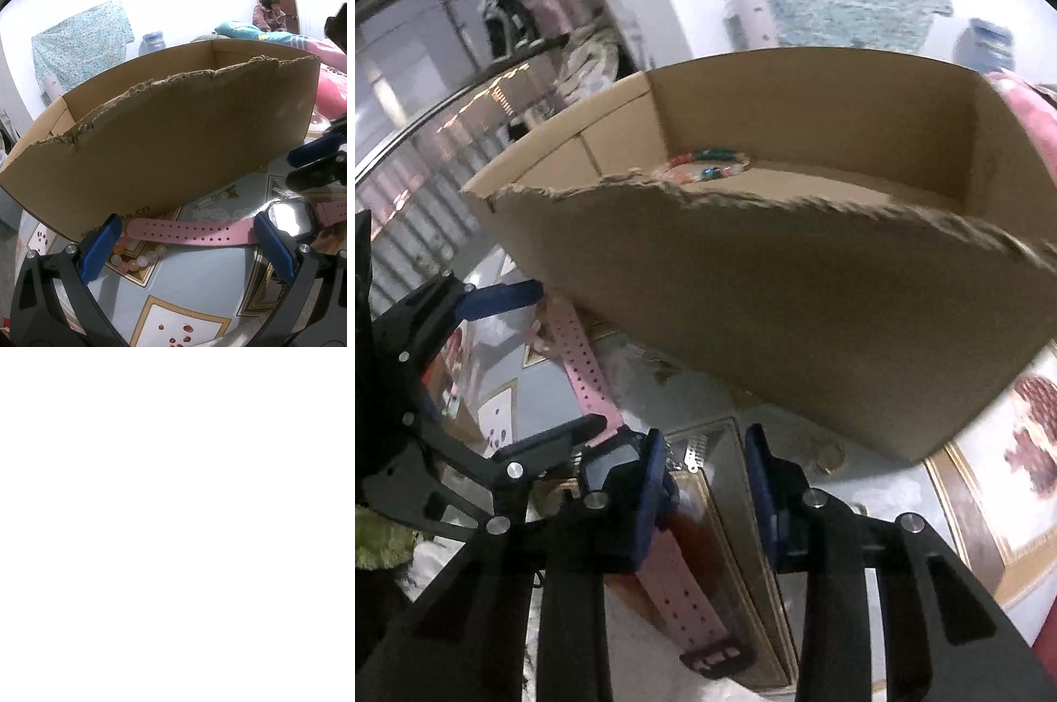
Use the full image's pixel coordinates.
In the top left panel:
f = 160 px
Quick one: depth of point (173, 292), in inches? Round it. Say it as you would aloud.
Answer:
four inches
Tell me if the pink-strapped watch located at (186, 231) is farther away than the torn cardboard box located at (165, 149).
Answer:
yes
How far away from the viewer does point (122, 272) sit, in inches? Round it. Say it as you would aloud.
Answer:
five inches
